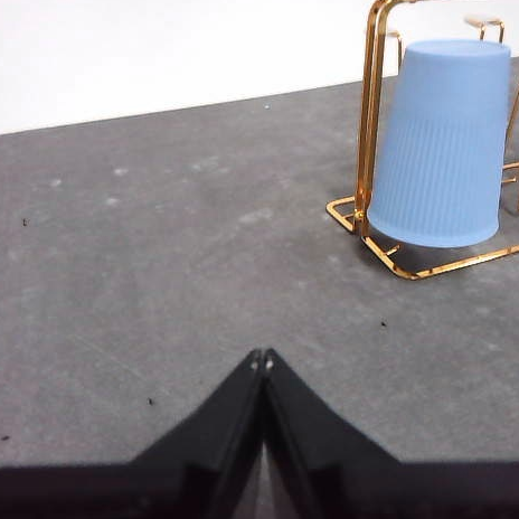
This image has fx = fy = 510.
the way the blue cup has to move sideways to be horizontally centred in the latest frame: left.
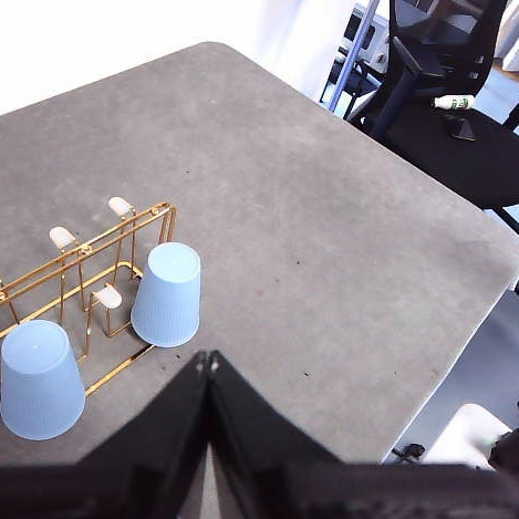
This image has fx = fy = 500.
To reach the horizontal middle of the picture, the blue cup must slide right.
